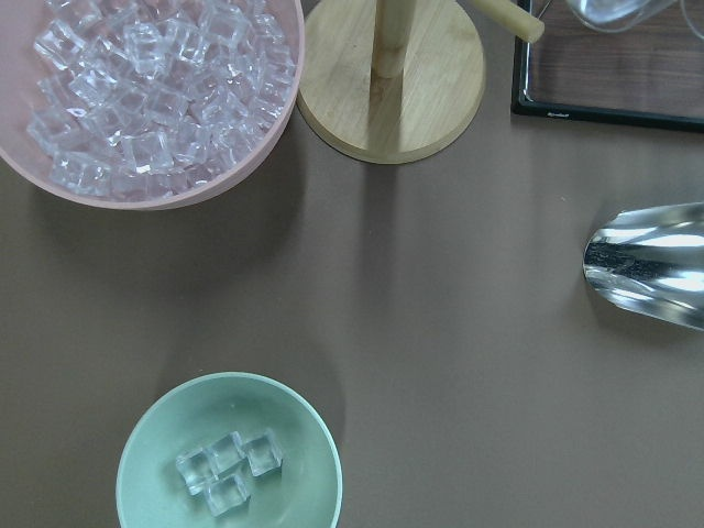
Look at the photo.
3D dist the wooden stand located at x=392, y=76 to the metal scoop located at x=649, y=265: 23cm.
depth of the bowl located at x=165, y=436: 34cm.
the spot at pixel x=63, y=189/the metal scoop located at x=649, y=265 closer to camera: The spot at pixel x=63, y=189.
